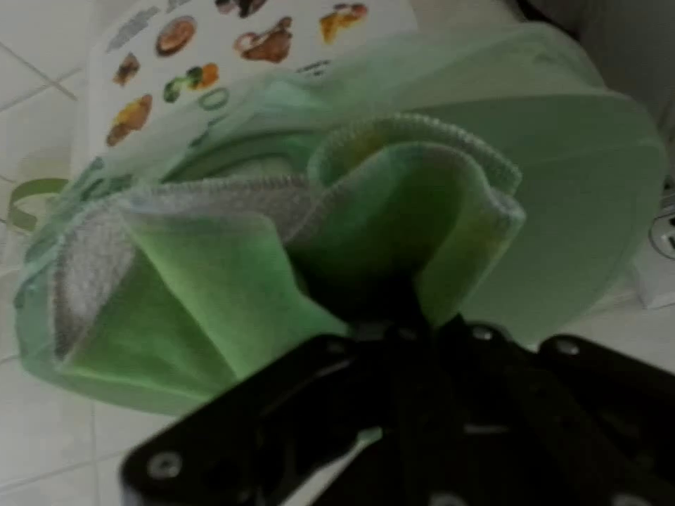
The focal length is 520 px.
- How far is the surface at [247, 289] from where the picture was taken, in mm? A rough figure will do.
- roughly 130 mm
- Quick one: depth of the surface at [111, 69], in mm? A rough figure will do.
- roughly 245 mm
- At what distance from the camera does the surface at [31, 414] appear, in mm? A rough figure will do.
- roughly 444 mm
- The surface at [437, 165] is how far from the camera, in mm? A rough figure will do.
- roughly 129 mm
- From the surface at [437, 165], how far is the surface at [484, 85], in mm? A rough figure will do.
- roughly 57 mm
- Order the surface at [632, 282] and the surface at [119, 34] by distance to the camera: which is closest?
- the surface at [119, 34]
- Is the surface at [484, 85] more than 300 mm from where the picture was taken?
- no
- How far is the surface at [31, 414] from the surface at [247, 289], in mm? A rough figure will do.
- roughly 419 mm
